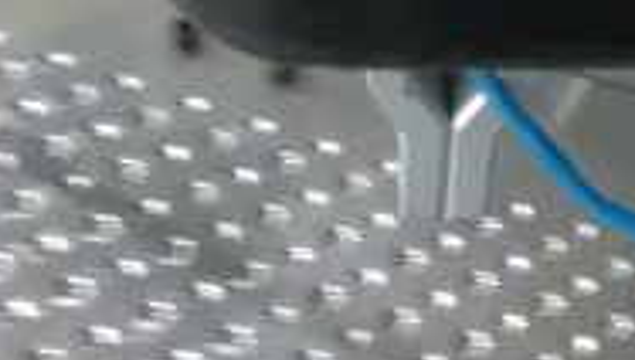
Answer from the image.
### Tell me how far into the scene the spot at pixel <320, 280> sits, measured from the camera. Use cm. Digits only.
27.4

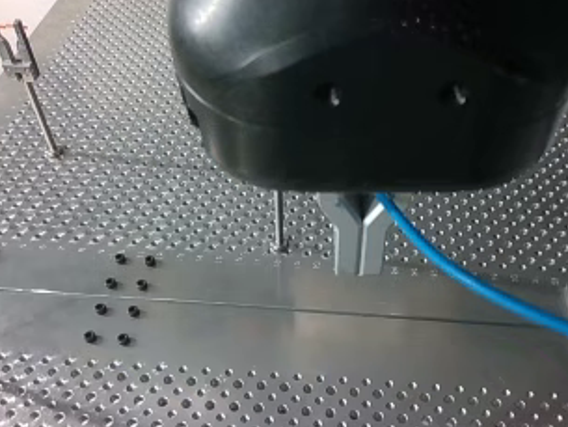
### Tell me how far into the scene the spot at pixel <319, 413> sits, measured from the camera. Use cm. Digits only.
46.7

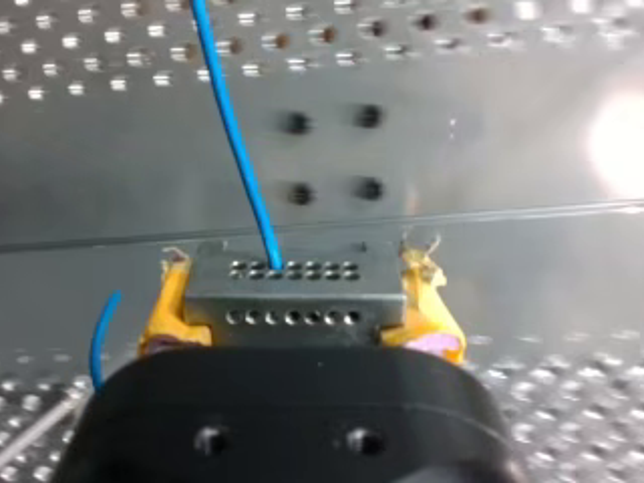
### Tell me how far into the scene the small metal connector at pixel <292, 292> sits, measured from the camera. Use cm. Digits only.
11.8

